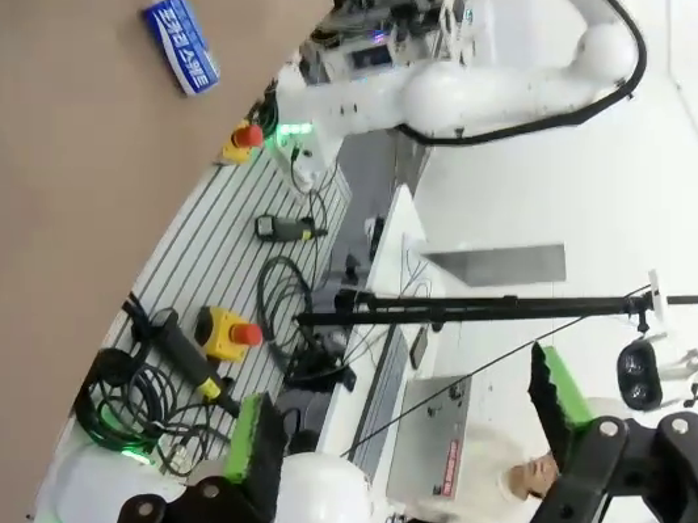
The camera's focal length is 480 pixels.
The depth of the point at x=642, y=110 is 345.4 centimeters.
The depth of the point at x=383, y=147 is 370.6 centimeters.
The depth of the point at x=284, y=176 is 100.6 centimeters.
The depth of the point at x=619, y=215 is 306.9 centimeters.
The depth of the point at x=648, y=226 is 291.0 centimeters.
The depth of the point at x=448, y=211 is 379.0 centimeters.
